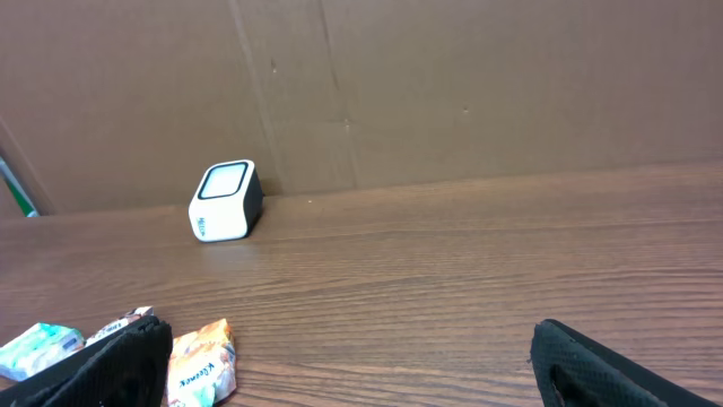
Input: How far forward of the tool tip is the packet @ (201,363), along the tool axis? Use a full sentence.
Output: Moving straight along its axis, the tool tip reaches the level of the packet @ (201,363) after 14.7 cm.
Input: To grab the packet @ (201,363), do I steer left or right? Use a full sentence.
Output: To reach the packet @ (201,363), the hand has to go left.
